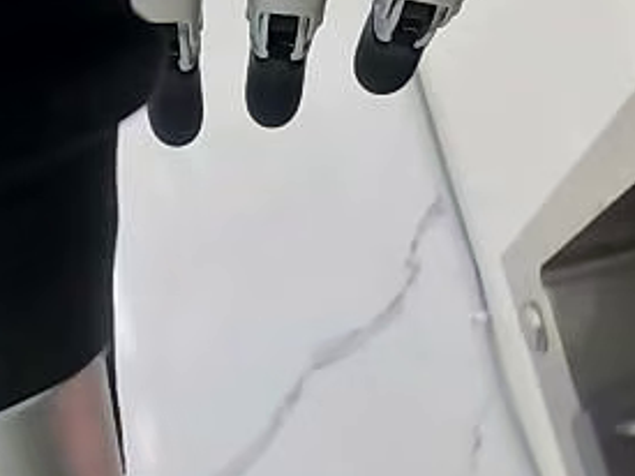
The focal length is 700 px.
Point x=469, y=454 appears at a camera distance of 0.50 meters.
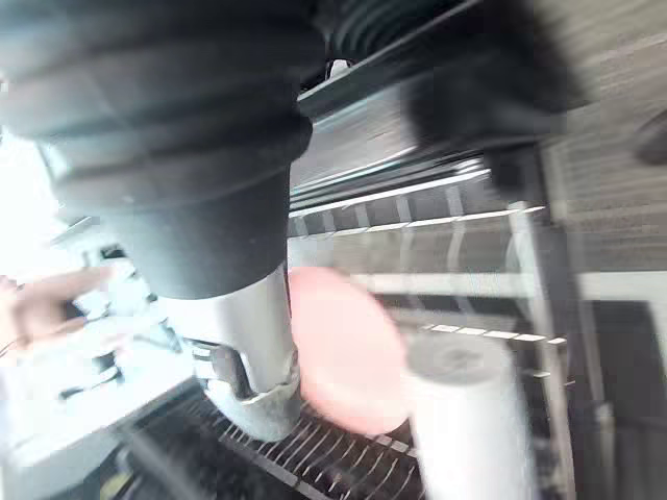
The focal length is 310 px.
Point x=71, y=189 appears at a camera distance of 0.06 meters.
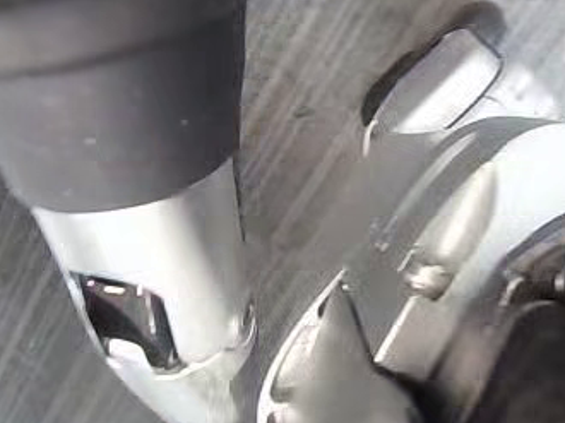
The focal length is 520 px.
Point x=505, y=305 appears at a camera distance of 0.10 meters.
